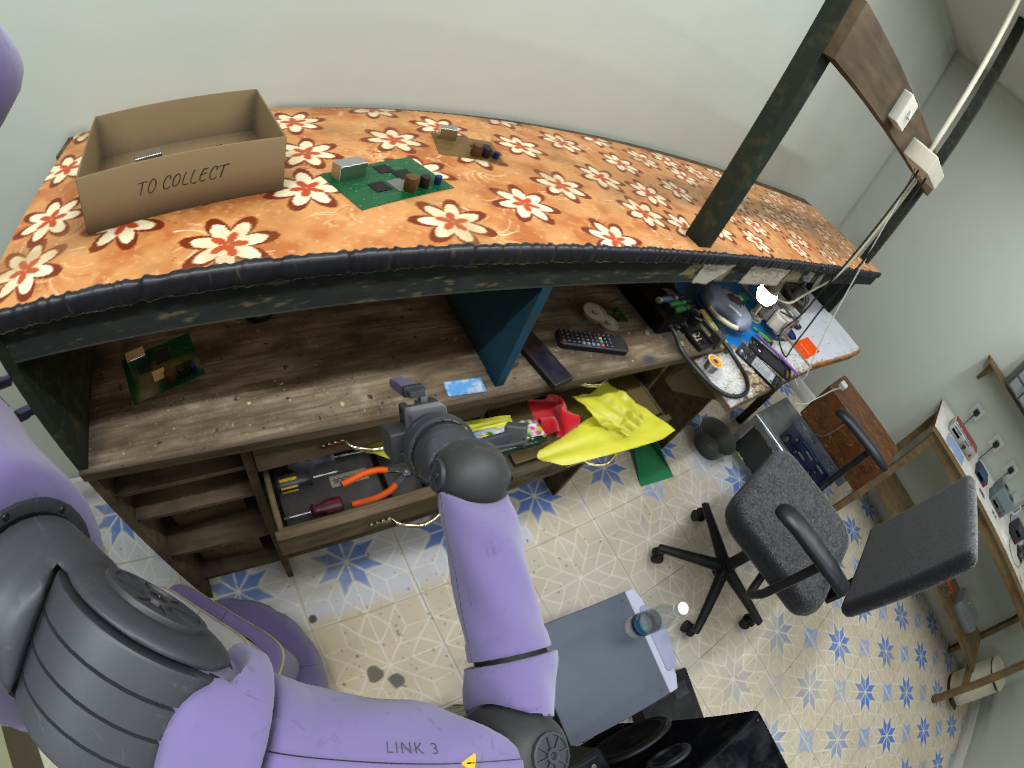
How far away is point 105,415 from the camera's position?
49.8 cm

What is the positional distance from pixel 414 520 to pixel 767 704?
1.532 meters

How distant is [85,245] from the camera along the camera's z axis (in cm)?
31.4

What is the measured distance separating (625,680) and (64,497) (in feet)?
3.702

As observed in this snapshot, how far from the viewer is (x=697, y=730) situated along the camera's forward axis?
768 mm

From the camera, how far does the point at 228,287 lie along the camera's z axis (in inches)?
14.85

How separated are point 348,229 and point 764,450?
2.039 metres

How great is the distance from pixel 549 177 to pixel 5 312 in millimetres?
760

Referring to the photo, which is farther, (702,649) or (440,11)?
(702,649)

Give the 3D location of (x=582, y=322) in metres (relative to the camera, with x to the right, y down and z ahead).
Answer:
(0.154, -0.134, 0.988)

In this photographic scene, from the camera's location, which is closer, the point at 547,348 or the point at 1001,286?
the point at 547,348

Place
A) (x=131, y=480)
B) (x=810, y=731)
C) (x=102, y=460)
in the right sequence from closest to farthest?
(x=102, y=460) < (x=131, y=480) < (x=810, y=731)

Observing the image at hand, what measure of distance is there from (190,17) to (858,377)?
327.7cm

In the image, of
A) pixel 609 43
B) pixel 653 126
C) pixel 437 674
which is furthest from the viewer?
pixel 437 674

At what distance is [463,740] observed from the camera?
0.647 ft

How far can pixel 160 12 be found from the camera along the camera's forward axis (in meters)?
0.369

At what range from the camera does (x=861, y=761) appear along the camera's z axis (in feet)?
3.748

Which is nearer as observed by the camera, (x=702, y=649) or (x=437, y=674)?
(x=437, y=674)

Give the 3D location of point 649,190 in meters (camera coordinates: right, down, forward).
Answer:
(0.276, -0.388, 0.838)

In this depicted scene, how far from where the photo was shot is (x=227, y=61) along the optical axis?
0.498m

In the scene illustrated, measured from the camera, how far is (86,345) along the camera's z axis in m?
0.328

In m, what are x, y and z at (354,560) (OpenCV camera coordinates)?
(-0.470, 0.526, 1.248)

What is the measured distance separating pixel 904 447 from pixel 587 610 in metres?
2.452
